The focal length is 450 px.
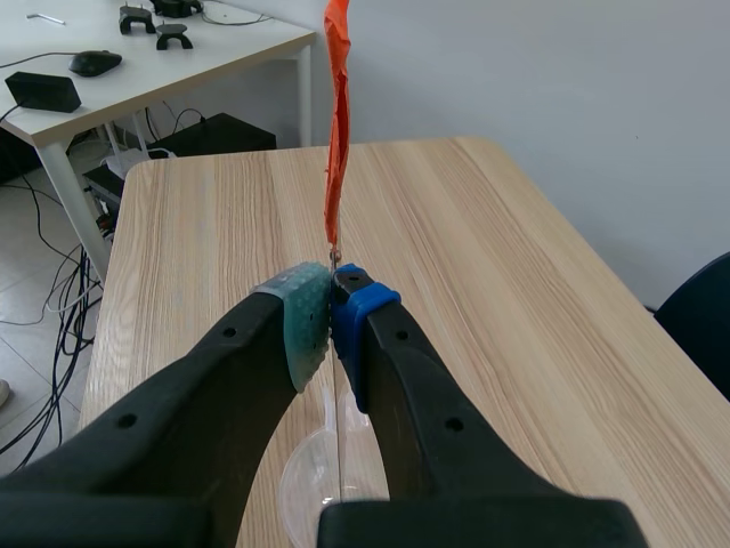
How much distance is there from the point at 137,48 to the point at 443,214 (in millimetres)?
841

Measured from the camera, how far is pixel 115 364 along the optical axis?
0.42 metres

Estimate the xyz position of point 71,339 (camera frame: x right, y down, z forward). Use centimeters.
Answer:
(-95.7, 21.6, 140.1)

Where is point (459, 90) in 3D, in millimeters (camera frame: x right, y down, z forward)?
(197, -411, 1011)

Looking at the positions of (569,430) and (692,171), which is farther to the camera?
(692,171)

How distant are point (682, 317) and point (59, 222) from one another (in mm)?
2102

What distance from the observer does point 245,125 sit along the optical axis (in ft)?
4.25

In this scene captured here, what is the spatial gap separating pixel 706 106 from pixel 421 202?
0.54m

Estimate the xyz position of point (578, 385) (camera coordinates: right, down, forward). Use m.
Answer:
(0.207, 0.114, 0.443)

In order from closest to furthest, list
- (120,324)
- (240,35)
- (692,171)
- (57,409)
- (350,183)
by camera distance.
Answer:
(120,324) < (350,183) < (692,171) < (240,35) < (57,409)

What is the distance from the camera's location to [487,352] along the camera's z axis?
464 mm

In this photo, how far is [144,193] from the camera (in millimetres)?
610

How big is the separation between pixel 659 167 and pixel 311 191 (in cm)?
66.8

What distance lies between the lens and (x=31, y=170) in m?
2.00

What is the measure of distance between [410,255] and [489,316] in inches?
4.98

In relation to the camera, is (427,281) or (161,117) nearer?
(427,281)

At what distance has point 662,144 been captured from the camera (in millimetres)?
815

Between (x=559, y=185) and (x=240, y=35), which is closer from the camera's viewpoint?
(x=559, y=185)

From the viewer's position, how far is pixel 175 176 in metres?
0.64

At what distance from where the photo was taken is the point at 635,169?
2.842 ft

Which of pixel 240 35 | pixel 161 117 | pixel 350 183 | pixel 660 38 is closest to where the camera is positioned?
pixel 350 183

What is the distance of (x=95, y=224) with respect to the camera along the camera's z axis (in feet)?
2.98

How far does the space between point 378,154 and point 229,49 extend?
56.2 centimetres
